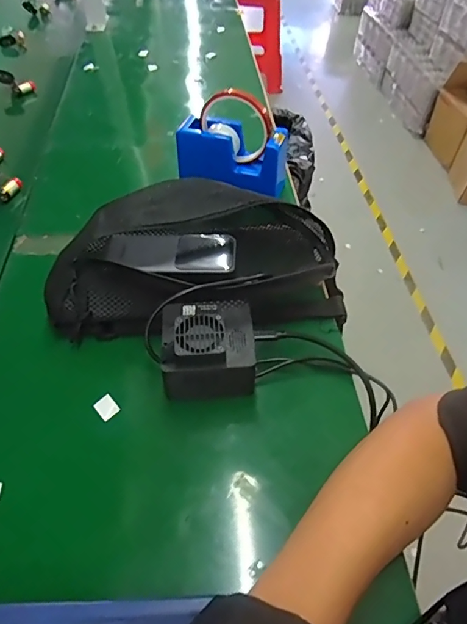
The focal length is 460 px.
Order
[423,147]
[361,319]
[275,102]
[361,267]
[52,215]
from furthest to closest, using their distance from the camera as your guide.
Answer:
[275,102]
[423,147]
[361,267]
[361,319]
[52,215]

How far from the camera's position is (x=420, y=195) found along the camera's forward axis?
6.207ft

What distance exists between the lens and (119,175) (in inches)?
25.31

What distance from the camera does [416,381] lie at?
1.23 meters

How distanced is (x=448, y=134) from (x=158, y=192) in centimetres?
188.9

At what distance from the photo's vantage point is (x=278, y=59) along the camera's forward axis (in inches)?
97.81

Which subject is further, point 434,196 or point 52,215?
point 434,196

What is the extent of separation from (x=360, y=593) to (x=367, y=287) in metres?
1.34

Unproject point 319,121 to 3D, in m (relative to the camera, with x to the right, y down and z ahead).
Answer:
(0.440, -0.976, 2.344)

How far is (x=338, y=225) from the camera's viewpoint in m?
1.71

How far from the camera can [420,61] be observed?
2.23 metres

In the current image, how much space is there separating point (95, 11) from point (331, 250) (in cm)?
88.8

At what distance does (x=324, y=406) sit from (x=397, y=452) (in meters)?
0.11

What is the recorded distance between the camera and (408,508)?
269mm

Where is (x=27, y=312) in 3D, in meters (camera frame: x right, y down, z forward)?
(-0.214, 0.001, 0.473)

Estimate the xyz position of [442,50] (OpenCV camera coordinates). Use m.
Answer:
(1.001, -1.249, 2.180)

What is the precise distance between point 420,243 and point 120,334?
1501mm

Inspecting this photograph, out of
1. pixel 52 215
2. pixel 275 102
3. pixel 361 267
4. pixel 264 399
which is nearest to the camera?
pixel 264 399

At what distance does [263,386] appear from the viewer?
405 mm

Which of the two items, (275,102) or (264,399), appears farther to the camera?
(275,102)

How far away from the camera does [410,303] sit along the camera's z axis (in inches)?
58.42

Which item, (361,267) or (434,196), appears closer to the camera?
(361,267)

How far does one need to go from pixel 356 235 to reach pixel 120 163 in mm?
1212
